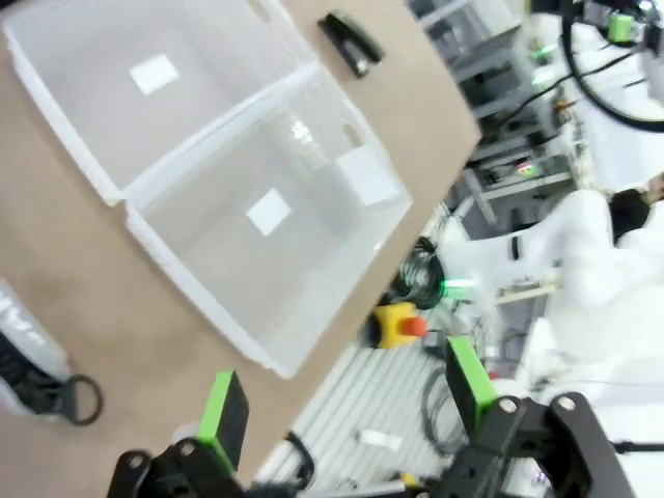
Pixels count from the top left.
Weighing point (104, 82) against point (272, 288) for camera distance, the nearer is point (104, 82).
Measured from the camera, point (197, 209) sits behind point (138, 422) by 87 millimetres.
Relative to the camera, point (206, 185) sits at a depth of 410 millimetres.
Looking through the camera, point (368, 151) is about 476 millimetres away.
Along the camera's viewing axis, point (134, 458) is 94 millimetres out.
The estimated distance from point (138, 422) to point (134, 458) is 268 millimetres.
